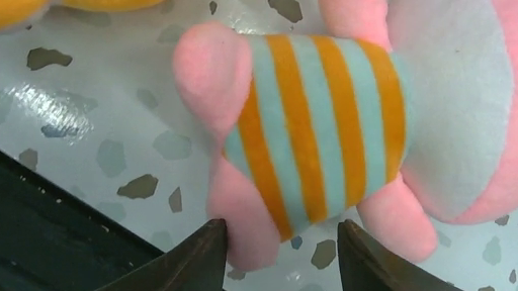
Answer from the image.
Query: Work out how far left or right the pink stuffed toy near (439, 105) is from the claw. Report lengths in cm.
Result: 6.1 cm right
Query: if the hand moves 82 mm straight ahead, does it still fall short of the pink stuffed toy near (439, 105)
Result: No
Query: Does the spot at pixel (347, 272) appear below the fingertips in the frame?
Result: Yes
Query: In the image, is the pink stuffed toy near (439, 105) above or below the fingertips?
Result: Above
